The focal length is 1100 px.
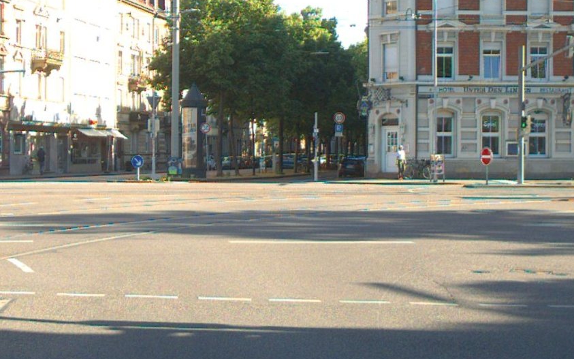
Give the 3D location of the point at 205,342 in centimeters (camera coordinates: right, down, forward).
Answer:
(-62, 118, 839)

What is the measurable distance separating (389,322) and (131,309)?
7.46ft

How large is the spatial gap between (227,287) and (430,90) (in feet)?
158

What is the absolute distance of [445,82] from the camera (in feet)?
192

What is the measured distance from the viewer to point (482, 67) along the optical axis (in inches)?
2325

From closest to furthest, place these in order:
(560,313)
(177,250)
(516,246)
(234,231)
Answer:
(560,313) < (177,250) < (516,246) < (234,231)

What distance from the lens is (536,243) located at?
17559 millimetres

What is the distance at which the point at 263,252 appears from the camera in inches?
600

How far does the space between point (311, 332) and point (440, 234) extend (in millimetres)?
10052

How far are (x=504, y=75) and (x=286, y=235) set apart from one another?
141 ft

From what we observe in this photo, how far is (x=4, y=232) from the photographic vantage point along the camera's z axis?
17491 mm

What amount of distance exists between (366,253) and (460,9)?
45214mm

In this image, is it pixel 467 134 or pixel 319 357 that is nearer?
pixel 319 357

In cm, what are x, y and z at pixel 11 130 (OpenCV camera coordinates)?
(-1913, -321, 7501)

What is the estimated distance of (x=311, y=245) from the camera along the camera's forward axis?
1628 cm

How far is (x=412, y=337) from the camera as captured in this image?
8932 mm

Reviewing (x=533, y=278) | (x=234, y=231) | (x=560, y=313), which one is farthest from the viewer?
(x=234, y=231)

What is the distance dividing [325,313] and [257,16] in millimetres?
61545

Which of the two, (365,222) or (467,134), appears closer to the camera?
(365,222)

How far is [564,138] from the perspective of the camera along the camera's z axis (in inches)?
2346

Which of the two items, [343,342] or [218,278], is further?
[218,278]

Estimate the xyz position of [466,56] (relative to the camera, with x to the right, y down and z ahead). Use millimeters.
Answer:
(9422, -6167, 58919)

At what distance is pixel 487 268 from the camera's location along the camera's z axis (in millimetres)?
14138
